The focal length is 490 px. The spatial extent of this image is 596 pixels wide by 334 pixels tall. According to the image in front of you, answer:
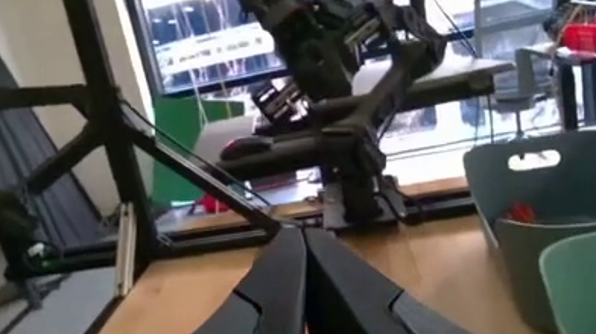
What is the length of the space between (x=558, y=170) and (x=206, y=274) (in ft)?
1.672

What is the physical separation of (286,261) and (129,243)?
0.740 m

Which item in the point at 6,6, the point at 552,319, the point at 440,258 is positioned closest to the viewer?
the point at 552,319

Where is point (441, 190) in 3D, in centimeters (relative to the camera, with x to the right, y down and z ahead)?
(23.7, 3.9, 84.4)

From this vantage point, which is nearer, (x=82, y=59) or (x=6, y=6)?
(x=82, y=59)

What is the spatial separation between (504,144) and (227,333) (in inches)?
26.66

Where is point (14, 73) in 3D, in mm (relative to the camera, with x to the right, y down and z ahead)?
(-1957, -645, 3254)

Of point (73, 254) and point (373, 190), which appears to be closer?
point (373, 190)

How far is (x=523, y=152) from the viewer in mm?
676

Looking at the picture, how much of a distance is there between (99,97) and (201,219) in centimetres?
31.4

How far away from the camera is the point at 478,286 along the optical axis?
58.0 cm

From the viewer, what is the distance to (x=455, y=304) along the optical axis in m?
0.556

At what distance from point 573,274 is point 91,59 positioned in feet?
2.205

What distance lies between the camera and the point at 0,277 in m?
3.000

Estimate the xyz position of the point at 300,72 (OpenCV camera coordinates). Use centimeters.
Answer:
(0.2, -11.1, 57.9)

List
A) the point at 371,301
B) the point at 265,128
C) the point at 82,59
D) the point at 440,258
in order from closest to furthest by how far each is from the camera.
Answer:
the point at 371,301 → the point at 440,258 → the point at 82,59 → the point at 265,128

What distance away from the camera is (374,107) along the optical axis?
2.551 ft

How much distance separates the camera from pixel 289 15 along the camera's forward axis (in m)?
0.578

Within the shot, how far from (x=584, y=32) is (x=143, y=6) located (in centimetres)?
293.6

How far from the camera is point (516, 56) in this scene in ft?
9.751

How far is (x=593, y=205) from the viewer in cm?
65.9

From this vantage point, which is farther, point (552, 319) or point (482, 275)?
point (482, 275)

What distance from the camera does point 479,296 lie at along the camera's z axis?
560 mm
